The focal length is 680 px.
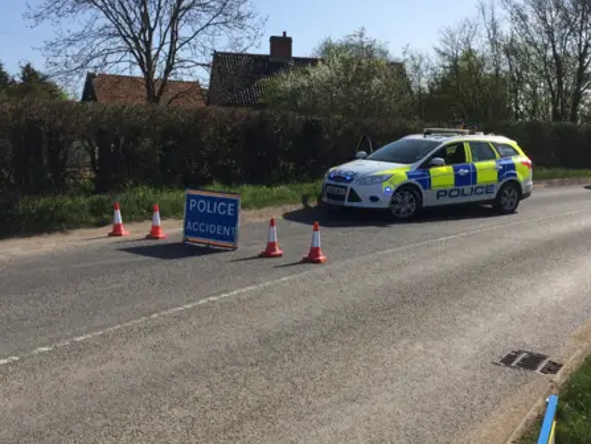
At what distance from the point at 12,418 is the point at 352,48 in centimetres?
3082

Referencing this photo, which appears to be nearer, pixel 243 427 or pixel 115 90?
pixel 243 427

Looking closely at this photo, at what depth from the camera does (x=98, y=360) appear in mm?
5477

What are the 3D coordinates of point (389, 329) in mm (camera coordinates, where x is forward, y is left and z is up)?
(6434, -891, -1022)

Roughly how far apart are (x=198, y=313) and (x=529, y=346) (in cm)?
316

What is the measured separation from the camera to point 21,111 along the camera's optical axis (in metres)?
12.5

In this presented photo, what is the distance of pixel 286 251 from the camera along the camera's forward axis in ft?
33.0

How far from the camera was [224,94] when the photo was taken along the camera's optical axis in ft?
93.5

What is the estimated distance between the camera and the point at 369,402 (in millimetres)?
4817

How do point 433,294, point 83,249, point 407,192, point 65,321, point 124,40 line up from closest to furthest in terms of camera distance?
point 65,321, point 433,294, point 83,249, point 407,192, point 124,40

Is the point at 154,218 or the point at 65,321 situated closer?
the point at 65,321

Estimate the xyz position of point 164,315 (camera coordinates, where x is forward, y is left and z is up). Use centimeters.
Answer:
(671, 128, -91)

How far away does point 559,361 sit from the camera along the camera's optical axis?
5700mm

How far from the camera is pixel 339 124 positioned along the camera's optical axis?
1868 centimetres

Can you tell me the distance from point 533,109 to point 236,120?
2301 cm

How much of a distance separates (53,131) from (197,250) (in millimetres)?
4776

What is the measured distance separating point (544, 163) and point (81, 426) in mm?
25882

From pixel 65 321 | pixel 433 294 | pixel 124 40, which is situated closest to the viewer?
pixel 65 321

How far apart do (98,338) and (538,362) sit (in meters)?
3.78

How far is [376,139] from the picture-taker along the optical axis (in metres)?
20.0

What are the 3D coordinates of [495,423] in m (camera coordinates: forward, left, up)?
(4.56, -1.35, -1.36)

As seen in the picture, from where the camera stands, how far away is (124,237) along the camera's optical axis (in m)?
11.3

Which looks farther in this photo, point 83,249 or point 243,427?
point 83,249
